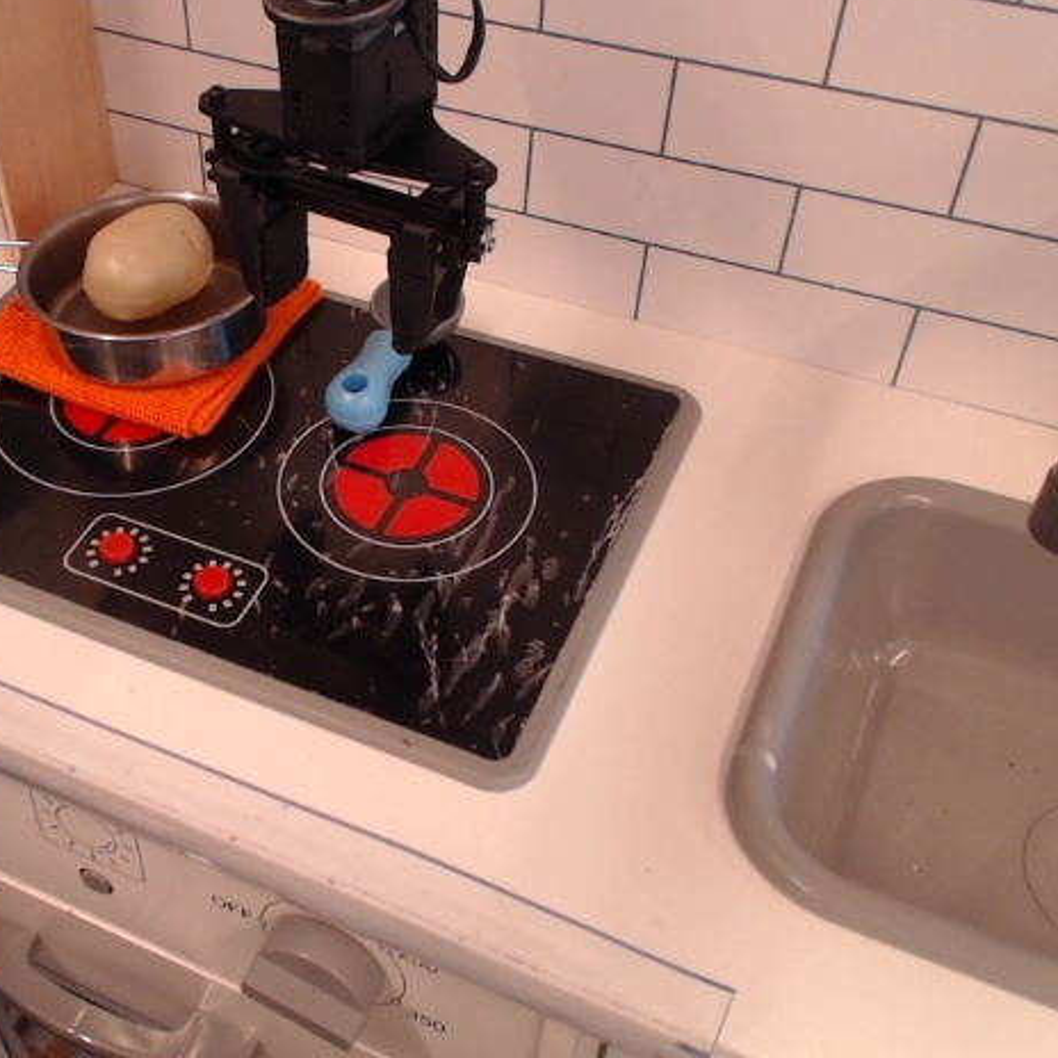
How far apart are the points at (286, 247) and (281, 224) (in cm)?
1.0
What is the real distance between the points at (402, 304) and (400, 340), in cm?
1.6
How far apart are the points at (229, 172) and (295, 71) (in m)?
0.048
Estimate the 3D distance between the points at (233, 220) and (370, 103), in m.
0.069
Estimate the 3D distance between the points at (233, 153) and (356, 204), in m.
0.046
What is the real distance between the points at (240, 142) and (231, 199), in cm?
1.8
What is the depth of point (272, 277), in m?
0.467
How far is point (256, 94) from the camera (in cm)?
44.0
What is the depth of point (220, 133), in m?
0.445
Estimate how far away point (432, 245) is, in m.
0.411
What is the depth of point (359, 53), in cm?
38.7
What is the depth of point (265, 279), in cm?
46.4
